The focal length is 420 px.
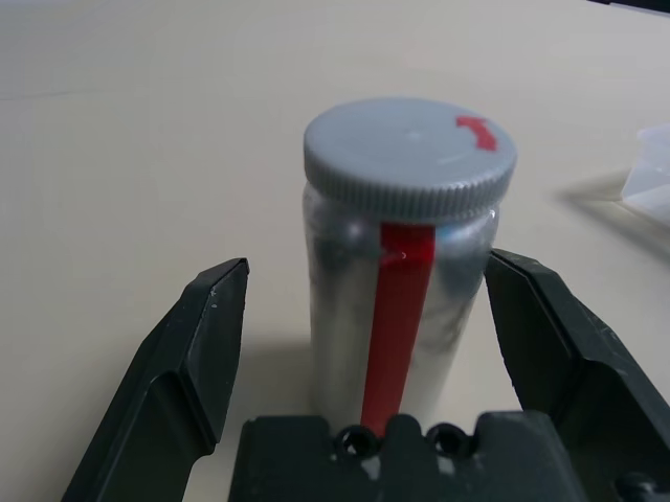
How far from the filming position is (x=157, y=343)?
8.2 centimetres

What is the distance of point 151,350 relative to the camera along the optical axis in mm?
81

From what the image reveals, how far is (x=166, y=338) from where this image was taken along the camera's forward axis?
8.3 cm

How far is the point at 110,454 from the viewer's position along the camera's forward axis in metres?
0.063

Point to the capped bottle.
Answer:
(403, 261)

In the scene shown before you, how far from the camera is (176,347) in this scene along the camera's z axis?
0.081 meters

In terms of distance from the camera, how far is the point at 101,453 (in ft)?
0.208

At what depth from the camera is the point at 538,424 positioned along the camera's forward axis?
6.2cm

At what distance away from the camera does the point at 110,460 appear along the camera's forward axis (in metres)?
0.063
